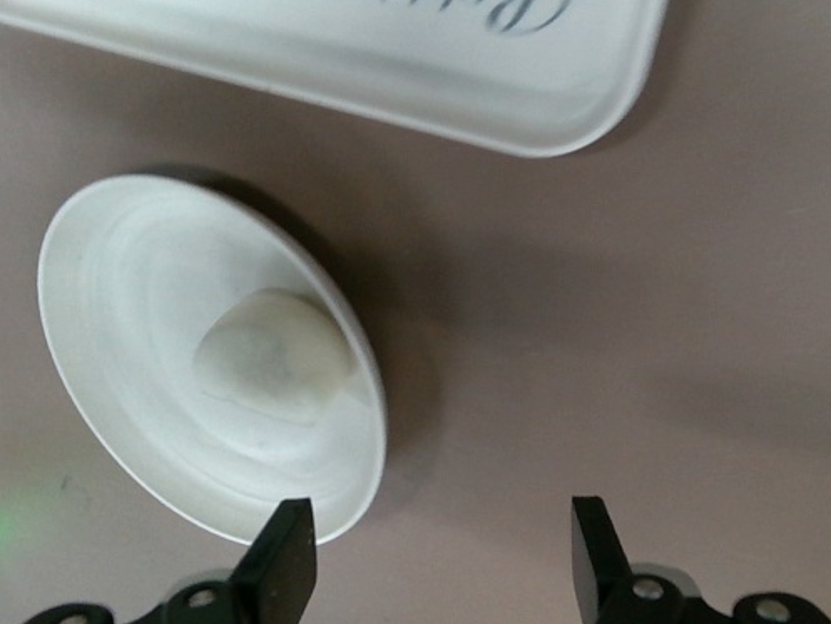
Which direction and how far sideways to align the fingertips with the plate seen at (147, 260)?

0.153 m left

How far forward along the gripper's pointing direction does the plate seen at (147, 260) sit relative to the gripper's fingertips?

around 0.163 m

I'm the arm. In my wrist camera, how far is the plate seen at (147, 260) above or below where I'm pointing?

0.056 m up

